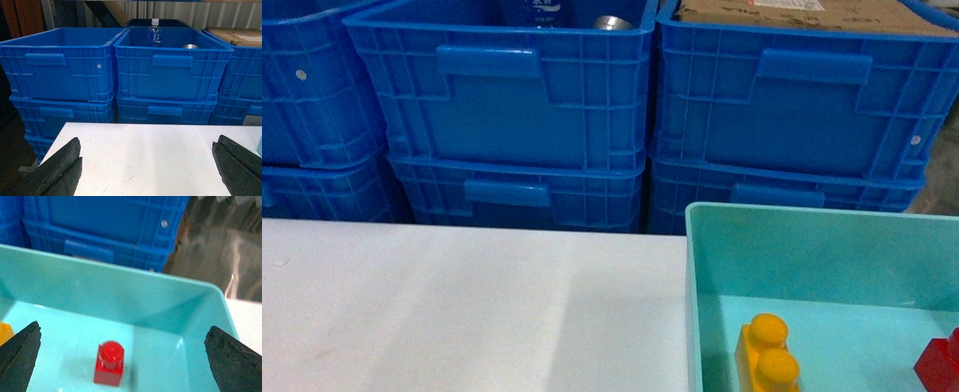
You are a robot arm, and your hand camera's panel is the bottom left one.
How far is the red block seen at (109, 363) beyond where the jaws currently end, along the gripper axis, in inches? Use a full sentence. Looking down the gripper's axis, the fingertips are behind the red block seen at (109, 363) by 2.3 in.
